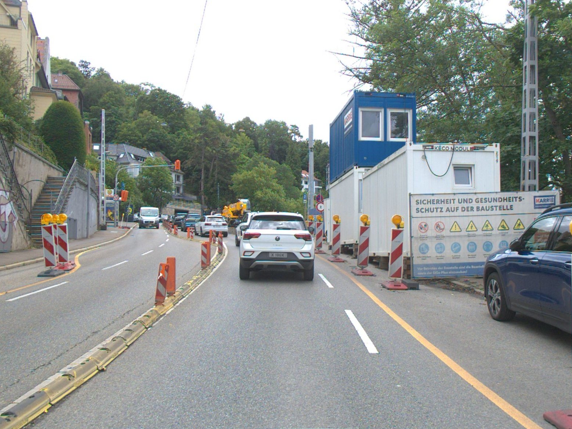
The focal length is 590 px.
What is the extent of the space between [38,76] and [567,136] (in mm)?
61121

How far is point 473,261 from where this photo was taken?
1304 cm

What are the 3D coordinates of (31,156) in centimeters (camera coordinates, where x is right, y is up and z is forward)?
(-1244, 270, 2907)

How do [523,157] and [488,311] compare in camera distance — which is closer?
[488,311]

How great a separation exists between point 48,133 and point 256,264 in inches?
1158

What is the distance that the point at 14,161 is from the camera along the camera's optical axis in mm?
26454

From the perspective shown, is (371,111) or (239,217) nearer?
(371,111)

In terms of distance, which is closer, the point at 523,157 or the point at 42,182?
the point at 523,157

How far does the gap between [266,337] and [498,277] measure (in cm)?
380

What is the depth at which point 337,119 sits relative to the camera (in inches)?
1055

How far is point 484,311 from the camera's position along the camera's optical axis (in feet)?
32.0

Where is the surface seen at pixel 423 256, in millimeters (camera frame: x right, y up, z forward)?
(3034, -875, 13020)

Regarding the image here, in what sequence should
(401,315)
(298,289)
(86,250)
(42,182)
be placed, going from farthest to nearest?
(42,182), (86,250), (298,289), (401,315)

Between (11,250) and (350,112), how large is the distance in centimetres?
1399

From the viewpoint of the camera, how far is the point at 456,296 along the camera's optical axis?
1163 centimetres

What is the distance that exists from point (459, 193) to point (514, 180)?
4655 millimetres

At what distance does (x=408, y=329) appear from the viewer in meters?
8.12

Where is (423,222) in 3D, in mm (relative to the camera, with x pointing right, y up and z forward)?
(3028, -158, 12984)

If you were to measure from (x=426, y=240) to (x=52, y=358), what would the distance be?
1046cm

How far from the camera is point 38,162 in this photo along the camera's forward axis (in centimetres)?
3033

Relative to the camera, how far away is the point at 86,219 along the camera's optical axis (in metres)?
35.8

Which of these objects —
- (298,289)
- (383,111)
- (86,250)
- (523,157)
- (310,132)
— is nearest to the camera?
(298,289)

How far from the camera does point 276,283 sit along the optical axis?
1334 centimetres
